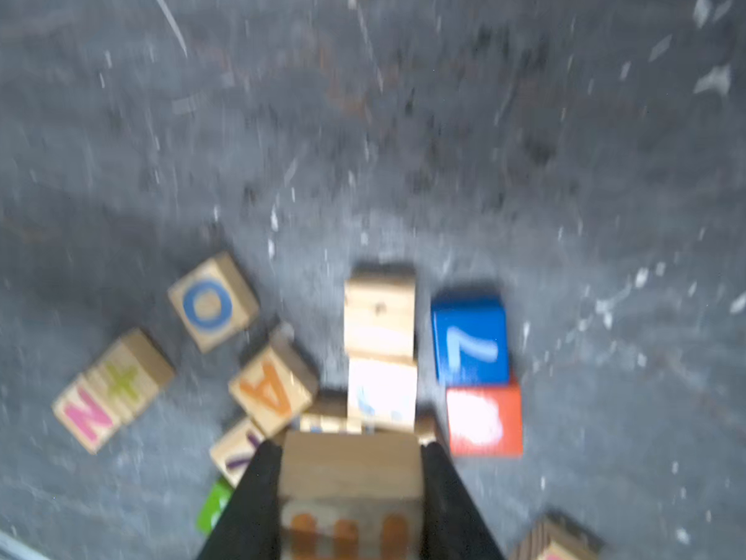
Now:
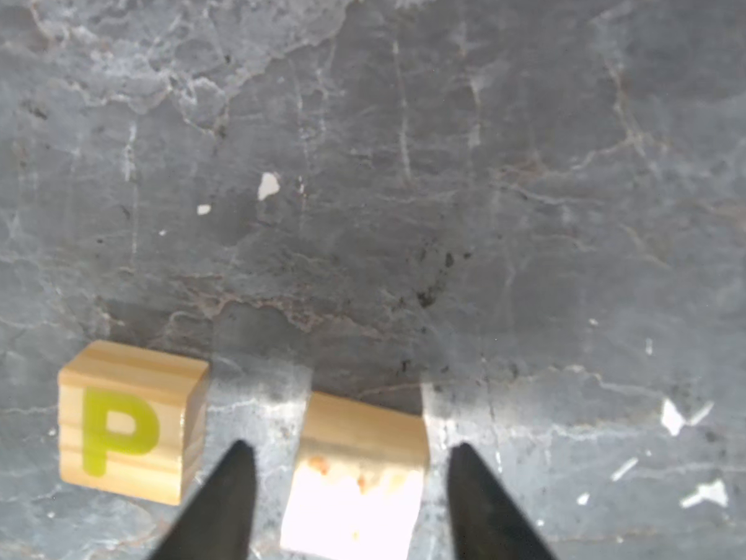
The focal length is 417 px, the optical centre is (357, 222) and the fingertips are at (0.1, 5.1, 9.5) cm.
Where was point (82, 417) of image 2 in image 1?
out of view
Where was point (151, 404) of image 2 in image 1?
out of view
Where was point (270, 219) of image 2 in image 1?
out of view
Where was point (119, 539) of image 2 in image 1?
[288, 56]
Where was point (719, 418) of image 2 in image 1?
[737, 11]
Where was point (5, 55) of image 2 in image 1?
out of view
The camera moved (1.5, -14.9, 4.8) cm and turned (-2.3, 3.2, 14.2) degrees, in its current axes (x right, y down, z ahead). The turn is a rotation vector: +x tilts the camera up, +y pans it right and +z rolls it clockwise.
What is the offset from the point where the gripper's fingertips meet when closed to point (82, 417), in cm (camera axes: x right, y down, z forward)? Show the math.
Same point in image 1: out of view, so can't triangulate
Depth ≈ 9.6 cm
Right of the camera ≈ -6.3 cm
Down from the camera ≈ 4.2 cm
From the fingertips = (right, down, depth) − fingertips = (-6.3, 4.2, 9.6) − (0.1, 5.1, 9.5) = (-6.4, -0.9, 0.1) cm
Between the fingers? no
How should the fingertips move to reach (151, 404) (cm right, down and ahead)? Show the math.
Same point in image 1: out of view, so can't triangulate
Depth ≈ 9.4 cm
Right of the camera ≈ -4.6 cm
Down from the camera ≈ 3.8 cm
From the fingertips = (right, down, depth) − fingertips = (-4.6, 3.8, 9.4) − (0.1, 5.1, 9.5) = (-4.7, -1.3, -0.1) cm
Between the fingers? maybe
